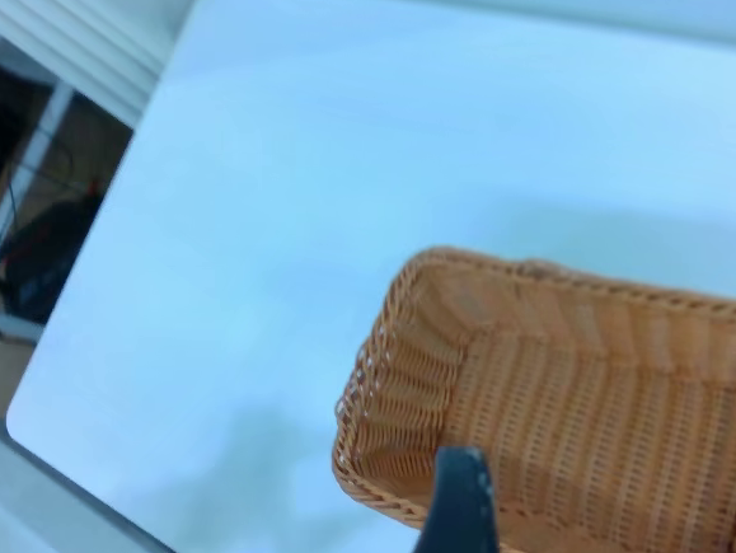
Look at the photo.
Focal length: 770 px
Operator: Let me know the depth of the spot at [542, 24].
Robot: 26.5 inches
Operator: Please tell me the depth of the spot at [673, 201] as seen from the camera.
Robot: 22.8 inches
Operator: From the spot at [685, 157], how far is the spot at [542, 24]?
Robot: 7.0 inches
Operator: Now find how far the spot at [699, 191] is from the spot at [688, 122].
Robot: 2.2 inches
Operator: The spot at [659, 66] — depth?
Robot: 24.1 inches
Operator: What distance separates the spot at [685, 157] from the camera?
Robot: 23.0 inches
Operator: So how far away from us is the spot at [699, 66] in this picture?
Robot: 23.5 inches
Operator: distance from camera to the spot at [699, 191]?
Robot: 22.5 inches
